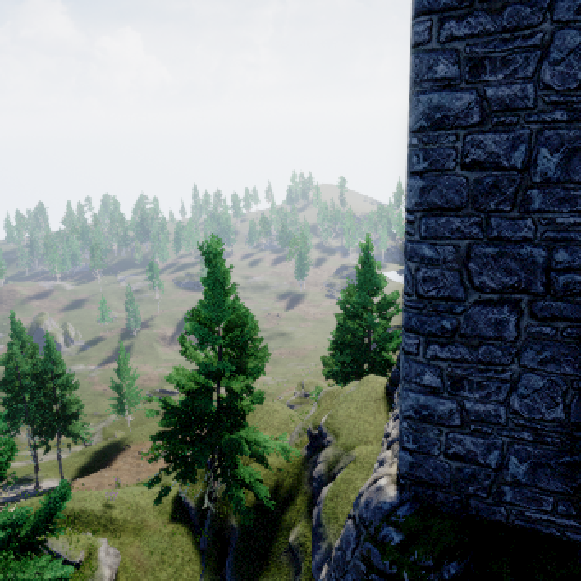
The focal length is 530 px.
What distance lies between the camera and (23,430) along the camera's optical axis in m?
63.4

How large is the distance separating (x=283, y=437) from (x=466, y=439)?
10094mm

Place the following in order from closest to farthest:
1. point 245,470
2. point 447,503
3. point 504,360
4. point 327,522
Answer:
point 504,360 → point 447,503 → point 327,522 → point 245,470

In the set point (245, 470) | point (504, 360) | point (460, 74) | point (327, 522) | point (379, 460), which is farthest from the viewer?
point (245, 470)

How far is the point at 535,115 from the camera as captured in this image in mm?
7872

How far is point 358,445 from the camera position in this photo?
16900 millimetres

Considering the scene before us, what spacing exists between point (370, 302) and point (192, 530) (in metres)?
17.0

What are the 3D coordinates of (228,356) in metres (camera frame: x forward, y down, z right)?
(16.58, 2.14, -2.05)

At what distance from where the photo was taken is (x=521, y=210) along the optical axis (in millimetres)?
8255

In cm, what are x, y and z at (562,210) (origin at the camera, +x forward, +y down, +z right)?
(809, -113, 381)

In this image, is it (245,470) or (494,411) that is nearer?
(494,411)

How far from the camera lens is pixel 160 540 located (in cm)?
2062

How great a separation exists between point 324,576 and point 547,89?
9.95 m

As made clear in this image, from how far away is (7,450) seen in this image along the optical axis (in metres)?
11.0

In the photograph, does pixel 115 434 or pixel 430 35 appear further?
pixel 115 434

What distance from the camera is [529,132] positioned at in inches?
313

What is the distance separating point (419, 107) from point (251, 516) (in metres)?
13.1

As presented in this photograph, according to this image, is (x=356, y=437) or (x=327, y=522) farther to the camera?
(x=356, y=437)

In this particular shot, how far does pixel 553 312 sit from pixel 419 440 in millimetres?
3161

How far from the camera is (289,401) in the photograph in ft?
166

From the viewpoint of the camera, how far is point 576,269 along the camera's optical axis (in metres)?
8.23

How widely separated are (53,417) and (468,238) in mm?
40006

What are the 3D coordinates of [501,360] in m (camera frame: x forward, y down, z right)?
(8.93, 1.13, 3.30)
